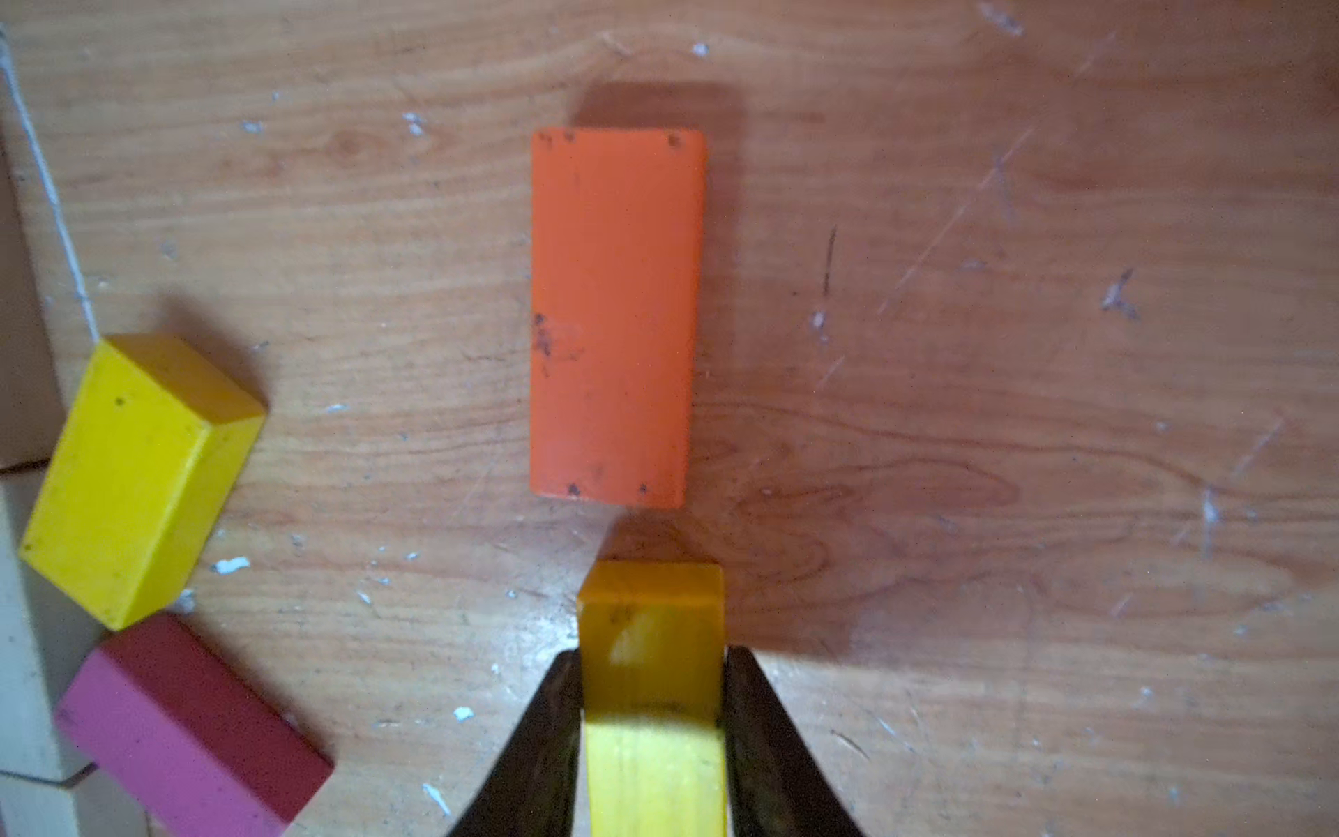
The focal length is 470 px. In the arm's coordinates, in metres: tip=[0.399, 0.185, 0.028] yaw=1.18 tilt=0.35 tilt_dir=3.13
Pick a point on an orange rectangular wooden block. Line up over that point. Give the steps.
Orange rectangular wooden block: at (616, 311)
Spot straight below the gripper: (658, 675)
Gap right in the picture ≈ -0.007 m
Gap up in the picture ≈ 0.067 m
Picture right, in the arm's axes = (cos(yaw), sin(yaw)) = (cos(1.18), sin(1.18)) = (0.381, 0.925)
Picture up, in the arm's axes = (-sin(yaw), cos(yaw)) = (-0.925, 0.381)
Move = gap right * picture right + gap up * picture up = -0.007 * (0.381, 0.925) + 0.067 * (-0.925, 0.381) = (-0.065, 0.019) m
Goal = tip + move = (0.399, 0.185) + (-0.065, 0.019) = (0.334, 0.204) m
Length of the move = sqrt((-0.065)^2 + 0.019^2) = 0.068 m
Lined up to begin with (within 0.02 m)? 0.068 >= 0.02, so no
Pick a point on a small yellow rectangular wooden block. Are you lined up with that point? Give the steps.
Small yellow rectangular wooden block: at (651, 616)
Spot straight below the gripper: (658, 675)
Gap right in the picture ≈ 0.000 m
Gap up in the picture ≈ 0.016 m
Picture right, in the arm's axes = (cos(yaw), sin(yaw)) = (cos(1.18), sin(1.18)) = (0.381, 0.925)
Picture up, in the arm's axes = (-sin(yaw), cos(yaw)) = (-0.925, 0.381)
Move = gap right * picture right + gap up * picture up = 0.000 * (0.381, 0.925) + 0.016 * (-0.925, 0.381) = (-0.015, 0.006) m
Goal = tip + move = (0.399, 0.185) + (-0.015, 0.006) = (0.384, 0.191) m
Length of the move = sqrt((-0.015)^2 + 0.006^2) = 0.016 m
Lined up (within 0.02 m)? 0.016 < 0.02, so yes
